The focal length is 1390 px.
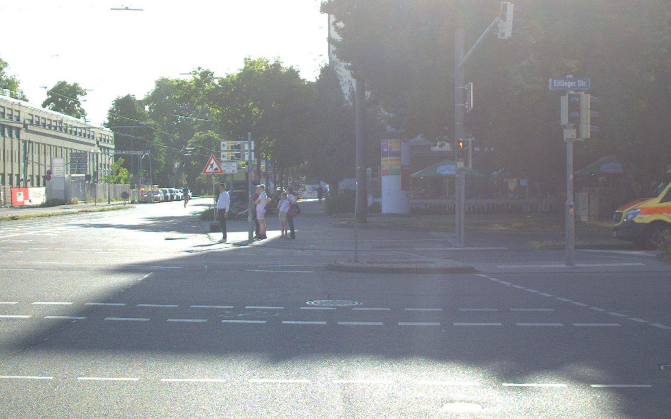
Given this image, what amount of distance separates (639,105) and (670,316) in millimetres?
27426

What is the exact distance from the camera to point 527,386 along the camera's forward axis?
11471 mm

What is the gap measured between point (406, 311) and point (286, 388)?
7.06m

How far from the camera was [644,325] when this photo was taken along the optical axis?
54.4 ft

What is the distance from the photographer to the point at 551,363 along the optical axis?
43.0 ft

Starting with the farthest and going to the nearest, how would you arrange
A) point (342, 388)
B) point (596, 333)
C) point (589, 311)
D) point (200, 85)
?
point (200, 85)
point (589, 311)
point (596, 333)
point (342, 388)

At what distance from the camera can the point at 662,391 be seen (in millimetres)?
11227

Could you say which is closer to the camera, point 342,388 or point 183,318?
point 342,388

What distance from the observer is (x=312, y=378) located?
1174cm

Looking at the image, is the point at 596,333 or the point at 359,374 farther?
the point at 596,333

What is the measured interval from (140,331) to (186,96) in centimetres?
6459

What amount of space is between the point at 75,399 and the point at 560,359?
5.05 metres

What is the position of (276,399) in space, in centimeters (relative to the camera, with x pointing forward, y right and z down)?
(1060, -45, 144)

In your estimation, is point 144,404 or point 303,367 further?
point 303,367

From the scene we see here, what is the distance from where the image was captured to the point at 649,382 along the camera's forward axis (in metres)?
11.9

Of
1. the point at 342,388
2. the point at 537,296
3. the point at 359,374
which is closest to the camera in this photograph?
the point at 342,388

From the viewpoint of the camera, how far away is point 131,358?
42.4 ft

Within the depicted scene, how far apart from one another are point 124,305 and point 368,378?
23.6ft

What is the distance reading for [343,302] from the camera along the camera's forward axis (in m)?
19.1

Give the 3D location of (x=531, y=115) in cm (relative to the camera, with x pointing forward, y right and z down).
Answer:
(4675, 657, -313)

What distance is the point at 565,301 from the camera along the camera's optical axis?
19.3 metres

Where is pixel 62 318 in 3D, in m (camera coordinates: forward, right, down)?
(16.41, -3.21, 1.27)

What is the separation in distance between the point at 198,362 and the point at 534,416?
152 inches
